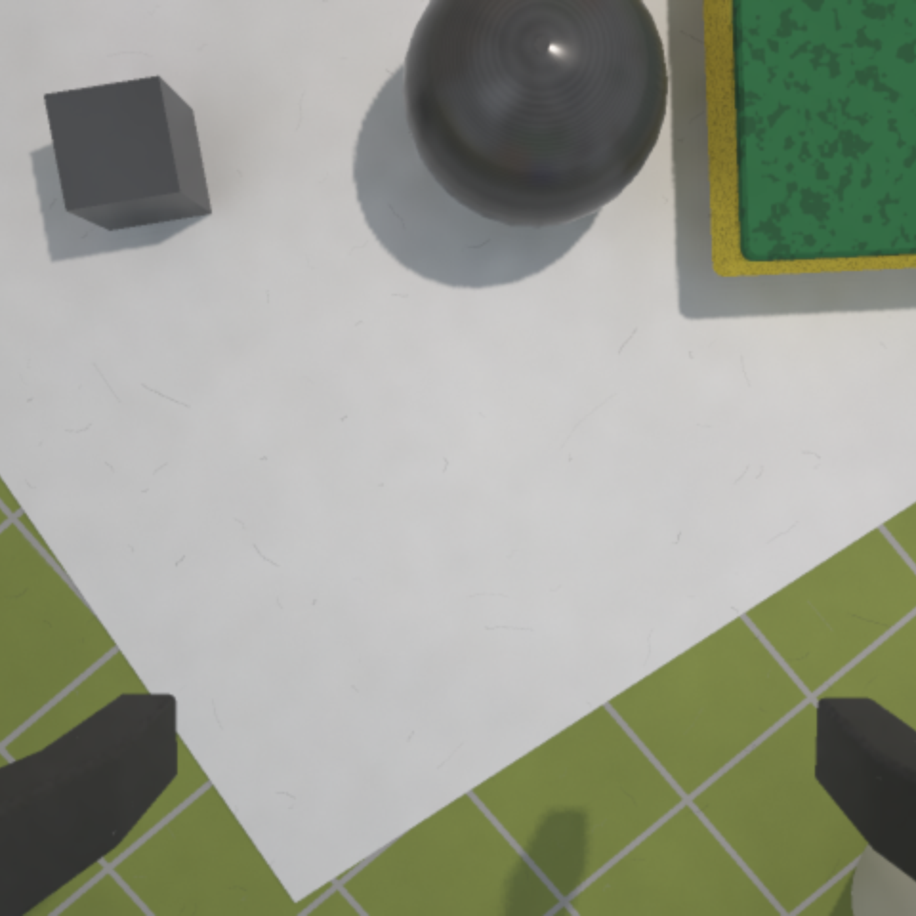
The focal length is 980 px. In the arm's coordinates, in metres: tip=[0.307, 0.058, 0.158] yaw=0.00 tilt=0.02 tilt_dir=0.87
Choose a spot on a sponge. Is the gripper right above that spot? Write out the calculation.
Sponge: pixel (861, 134)
Spot straight below the gripper: (491, 599)
Gap right in the image ≈ 0.090 m
Gap up in the image ≈ 0.123 m
Image right, in the arm's axes = (cos(yaw), sin(yaw)) = (cos(0.00), sin(0.00)) = (1.000, 0.000)
Image up, in the arm's axes = (-sin(yaw), cos(yaw)) = (0.000, 1.000)
Move = gap right * image right + gap up * image up = 0.090 * (1.000, 0.000) + 0.123 * (0.000, 1.000) = (0.090, 0.123) m
Target = tip + move = (0.307, 0.058) + (0.090, 0.123) = (0.397, 0.181) m
Length of the move = sqrt(0.090^2 + 0.123^2) = 0.152 m
Lined up (within 0.02 m)? 0.152 >= 0.02, so no
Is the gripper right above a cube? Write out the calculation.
Cube: pixel (128, 153)
Spot straight below the gripper: (491, 599)
Gap right in the image ≈ -0.091 m
Gap up in the image ≈ 0.118 m
Image right, in the arm's axes = (cos(yaw), sin(yaw)) = (cos(0.00), sin(0.00)) = (1.000, 0.000)
Image up, in the arm's axes = (-sin(yaw), cos(yaw)) = (0.000, 1.000)
Move = gap right * image right + gap up * image up = -0.091 * (1.000, 0.000) + 0.118 * (0.000, 1.000) = (-0.091, 0.118) m
Target = tip + move = (0.307, 0.058) + (-0.091, 0.118) = (0.216, 0.176) m
Length of the move = sqrt((-0.091)^2 + 0.118^2) = 0.149 m
Lined up (within 0.02 m)? 0.149 >= 0.02, so no
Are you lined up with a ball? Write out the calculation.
Ball: pixel (535, 104)
Spot straight below the gripper: (491, 599)
Gap right in the image ≈ 0.008 m
Gap up in the image ≈ 0.121 m
Image right, in the arm's axes = (cos(yaw), sin(yaw)) = (cos(0.00), sin(0.00)) = (1.000, 0.000)
Image up, in the arm's axes = (-sin(yaw), cos(yaw)) = (0.000, 1.000)
Move = gap right * image right + gap up * image up = 0.008 * (1.000, 0.000) + 0.121 * (0.000, 1.000) = (0.008, 0.121) m
Target = tip + move = (0.307, 0.058) + (0.008, 0.121) = (0.315, 0.179) m
Length of the move = sqrt(0.008^2 + 0.121^2) = 0.121 m
Lined up (within 0.02 m)? 0.121 >= 0.02, so no
